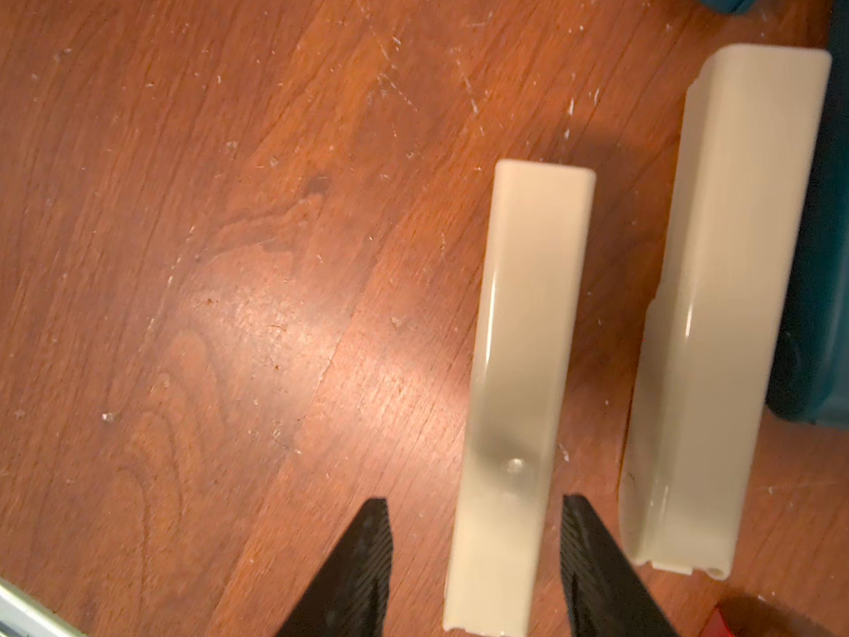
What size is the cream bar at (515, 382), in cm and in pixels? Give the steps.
Physical size: about 12.9 cm
Opposite edges: (478, 635), (547, 164)
Size in the image = sqrt((547 - 478)^2 + (635 - 164)^2) = 476 px
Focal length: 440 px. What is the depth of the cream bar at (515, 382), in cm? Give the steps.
Depth = focal length * physical size / size in the image = 440 * 12.9 / 476 = 11.9 cm
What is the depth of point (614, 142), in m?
0.147
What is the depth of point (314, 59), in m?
0.155
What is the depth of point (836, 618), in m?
0.155
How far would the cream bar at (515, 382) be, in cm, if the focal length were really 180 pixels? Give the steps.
Depth = focal length * physical size / size in the image = 180 * 12.9 / 476 = 4.9 cm
